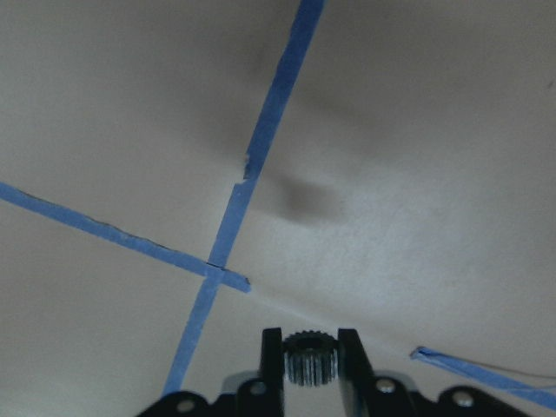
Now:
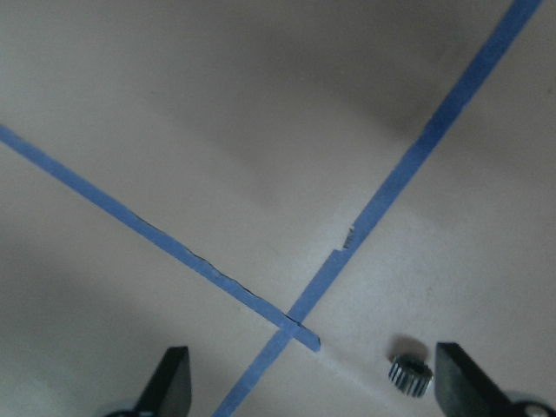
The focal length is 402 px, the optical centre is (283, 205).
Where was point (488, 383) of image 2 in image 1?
on the gripper
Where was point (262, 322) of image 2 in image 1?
[186, 275]
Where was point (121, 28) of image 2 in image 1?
out of view
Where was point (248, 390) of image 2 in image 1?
[193, 347]
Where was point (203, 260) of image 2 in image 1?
[106, 224]
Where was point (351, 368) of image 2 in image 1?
[287, 301]
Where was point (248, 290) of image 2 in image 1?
[162, 245]
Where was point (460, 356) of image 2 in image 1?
on the gripper
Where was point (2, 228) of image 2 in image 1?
out of view
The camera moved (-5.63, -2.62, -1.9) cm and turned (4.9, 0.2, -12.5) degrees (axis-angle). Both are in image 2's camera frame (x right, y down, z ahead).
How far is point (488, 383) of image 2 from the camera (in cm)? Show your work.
Match in image 1: it moves with the camera, so can't triangulate
Depth by eye: about 11.5 cm
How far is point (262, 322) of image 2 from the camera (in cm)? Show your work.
Match in image 1: (186, 275)
Lens distortion: small
With the camera's turn undone = (186, 275) rotated by (-4.9, -0.2, 12.5) degrees = (166, 287)
Shift in x = 166 - 262 = -96 px
Pixels from centre = 166 - 283 = -117 px
Depth = (focal length * move right - pixels from centre * move ahead) / shift = (402 * (-5.63) - (-117) * (-1.9)) / (-96) = (-2263.26 - 222.3) / (-96) = -2485.56 / (-96) = 25.9 cm
